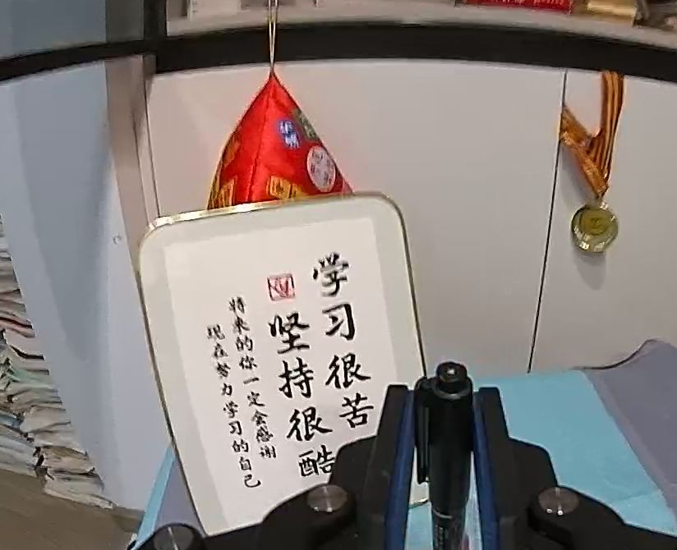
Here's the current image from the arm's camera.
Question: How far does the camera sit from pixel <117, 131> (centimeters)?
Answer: 56.3cm.

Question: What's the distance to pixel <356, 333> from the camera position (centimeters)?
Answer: 35.9cm.

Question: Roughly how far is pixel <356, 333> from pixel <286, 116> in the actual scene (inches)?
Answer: 11.1in.

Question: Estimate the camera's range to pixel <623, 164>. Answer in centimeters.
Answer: 56.2cm.

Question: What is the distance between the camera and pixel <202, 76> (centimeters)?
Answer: 57.1cm.

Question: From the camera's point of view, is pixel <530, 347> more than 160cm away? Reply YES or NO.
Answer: NO.

